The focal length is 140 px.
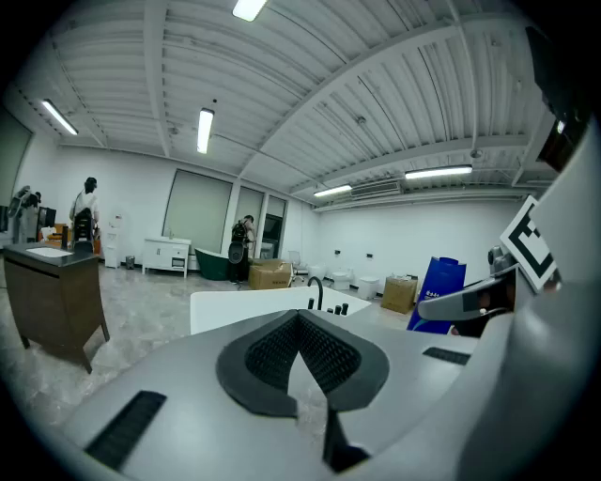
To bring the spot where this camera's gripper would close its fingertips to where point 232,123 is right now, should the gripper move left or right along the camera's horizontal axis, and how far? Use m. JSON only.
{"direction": "left", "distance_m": 1.051}

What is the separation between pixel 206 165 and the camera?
2.921 m

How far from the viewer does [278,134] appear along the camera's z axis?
1.866 m

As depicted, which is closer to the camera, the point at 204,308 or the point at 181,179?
the point at 204,308

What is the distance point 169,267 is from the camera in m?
2.390

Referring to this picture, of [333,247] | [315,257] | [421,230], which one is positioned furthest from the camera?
[315,257]

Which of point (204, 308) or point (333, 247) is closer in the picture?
point (204, 308)

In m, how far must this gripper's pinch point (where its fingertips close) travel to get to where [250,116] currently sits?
2.655

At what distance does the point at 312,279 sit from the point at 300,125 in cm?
224.8

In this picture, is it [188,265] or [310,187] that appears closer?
[188,265]

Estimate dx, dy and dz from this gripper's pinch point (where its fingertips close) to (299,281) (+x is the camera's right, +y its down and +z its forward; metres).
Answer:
(0.102, 1.082, 4.058)

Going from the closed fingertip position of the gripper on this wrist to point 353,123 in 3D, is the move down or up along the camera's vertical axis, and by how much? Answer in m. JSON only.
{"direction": "up", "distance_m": 1.806}

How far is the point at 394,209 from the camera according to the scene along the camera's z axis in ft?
10.807

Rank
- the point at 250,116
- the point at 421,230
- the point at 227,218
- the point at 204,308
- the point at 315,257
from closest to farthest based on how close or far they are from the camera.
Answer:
the point at 204,308 < the point at 250,116 < the point at 421,230 < the point at 227,218 < the point at 315,257

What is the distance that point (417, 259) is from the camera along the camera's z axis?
2.742 metres

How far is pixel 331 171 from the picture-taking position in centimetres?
306.4

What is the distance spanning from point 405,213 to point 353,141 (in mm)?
2359

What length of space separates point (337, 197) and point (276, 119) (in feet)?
10.662

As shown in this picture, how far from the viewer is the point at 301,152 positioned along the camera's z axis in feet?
8.252

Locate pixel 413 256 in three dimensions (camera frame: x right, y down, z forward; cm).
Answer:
(284.8, 31.9, 282.4)

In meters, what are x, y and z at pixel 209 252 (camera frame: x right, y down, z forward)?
(-2.115, 0.211, 3.195)

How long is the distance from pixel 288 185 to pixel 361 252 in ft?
9.869

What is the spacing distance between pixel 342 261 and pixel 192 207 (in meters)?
4.600

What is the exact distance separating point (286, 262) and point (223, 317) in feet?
7.155

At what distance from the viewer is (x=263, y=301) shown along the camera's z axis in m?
1.289

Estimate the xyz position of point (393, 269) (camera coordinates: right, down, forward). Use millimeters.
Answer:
(2514, 650, 3160)

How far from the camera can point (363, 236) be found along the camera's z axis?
3.945 metres
